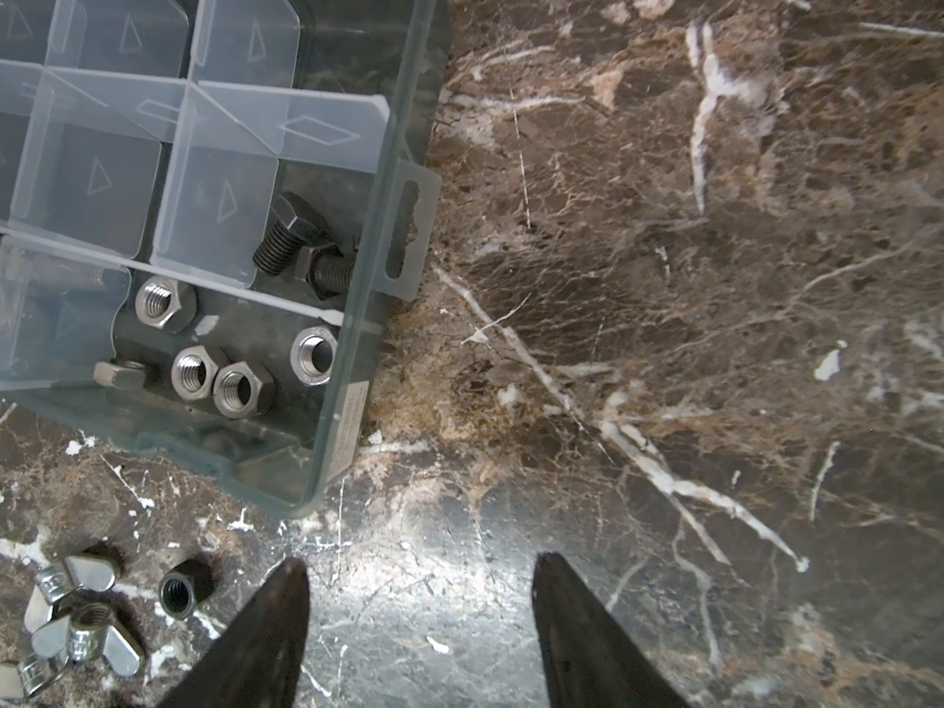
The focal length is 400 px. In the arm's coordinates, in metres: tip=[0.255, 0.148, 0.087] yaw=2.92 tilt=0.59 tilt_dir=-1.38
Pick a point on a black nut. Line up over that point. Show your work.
Black nut: at (184, 589)
Where the gripper would land: (466, 489)
Error right in the image ≈ -0.140 m
Error up in the image ≈ -0.053 m
Image right, in the arm's axes = (cos(yaw), sin(yaw)) = (cos(2.92), sin(2.92)) = (-0.976, 0.220)
Image up, in the arm's axes = (-sin(yaw), cos(yaw)) = (-0.220, -0.976)
Move = error right · image right + error up · image up = -0.140 · (-0.976, 0.220) + (-0.053) · (-0.220, -0.976) = (0.148, 0.021) m
Goal = tip + move = (0.255, 0.148) + (0.148, 0.021) = (0.403, 0.169) m
Distance to move = √(0.148² + 0.021²) = 0.149 m
Lined up already (within 0.02 m)? 0.149 ≥ 0.02, so no
